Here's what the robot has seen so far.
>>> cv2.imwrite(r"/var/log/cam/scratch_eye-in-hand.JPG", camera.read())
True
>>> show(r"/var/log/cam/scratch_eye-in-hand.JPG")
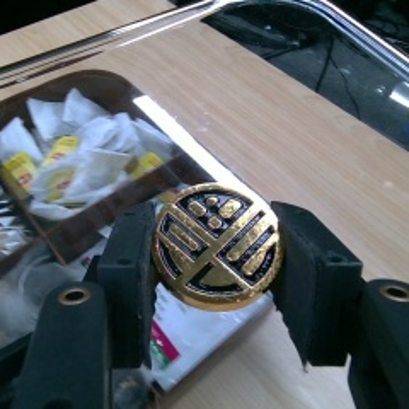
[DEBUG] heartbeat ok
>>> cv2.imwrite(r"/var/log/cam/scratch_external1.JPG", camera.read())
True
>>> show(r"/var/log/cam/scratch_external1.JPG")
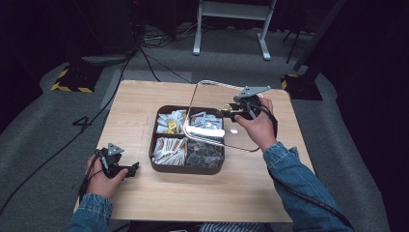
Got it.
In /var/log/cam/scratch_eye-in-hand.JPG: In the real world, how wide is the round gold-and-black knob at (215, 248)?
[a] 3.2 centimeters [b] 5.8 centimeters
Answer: a
